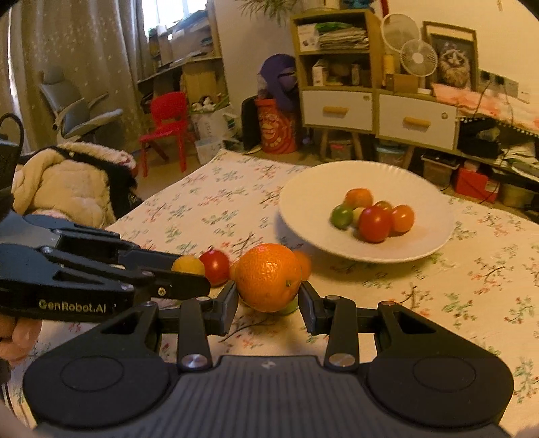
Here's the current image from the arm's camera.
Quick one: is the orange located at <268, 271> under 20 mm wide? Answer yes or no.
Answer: No
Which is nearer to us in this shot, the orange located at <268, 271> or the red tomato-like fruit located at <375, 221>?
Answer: The orange
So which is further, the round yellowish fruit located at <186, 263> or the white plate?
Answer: The white plate
